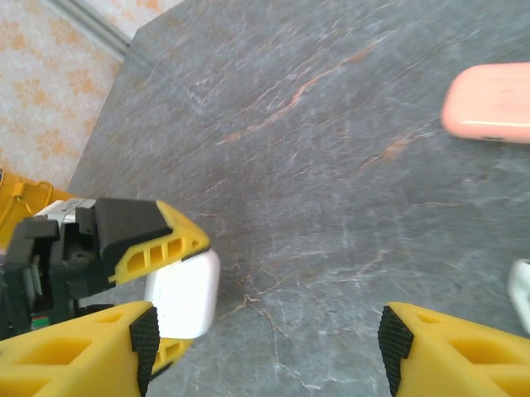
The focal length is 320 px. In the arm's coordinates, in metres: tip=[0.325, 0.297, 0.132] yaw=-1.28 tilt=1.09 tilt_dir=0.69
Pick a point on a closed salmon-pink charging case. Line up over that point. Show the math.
Closed salmon-pink charging case: at (488, 104)
Going straight down, the gripper lands at: (396, 342)
Gap right in the image ~ 0.078 m
Gap up in the image ~ 0.113 m
Image right, in the arm's axes = (cos(yaw), sin(yaw)) = (cos(-1.28), sin(-1.28)) = (0.287, -0.958)
Image up, in the arm's axes = (-sin(yaw), cos(yaw)) = (0.958, 0.287)
Move = gap right * image right + gap up * image up = 0.078 * (0.287, -0.958) + 0.113 * (0.958, 0.287) = (0.131, -0.042) m
Target = tip + move = (0.325, 0.297) + (0.131, -0.042) = (0.456, 0.255) m
Distance to move = sqrt(0.131**2 + (-0.042)**2) = 0.138 m
Already lined up (within 0.02 m)? 0.138 >= 0.02, so no
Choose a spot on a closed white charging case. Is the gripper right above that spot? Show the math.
Closed white charging case: at (183, 293)
Going straight down, the gripper lands at: (396, 342)
Gap right in the image ~ -0.100 m
Gap up in the image ~ 0.027 m
Image right, in the arm's axes = (cos(yaw), sin(yaw)) = (cos(-1.28), sin(-1.28)) = (0.287, -0.958)
Image up, in the arm's axes = (-sin(yaw), cos(yaw)) = (0.958, 0.287)
Move = gap right * image right + gap up * image up = -0.100 * (0.287, -0.958) + 0.027 * (0.958, 0.287) = (-0.003, 0.104) m
Target = tip + move = (0.325, 0.297) + (-0.003, 0.104) = (0.322, 0.401) m
Distance to move = sqrt((-0.003)**2 + 0.104**2) = 0.104 m
Lined up (within 0.02 m)? 0.104 >= 0.02, so no
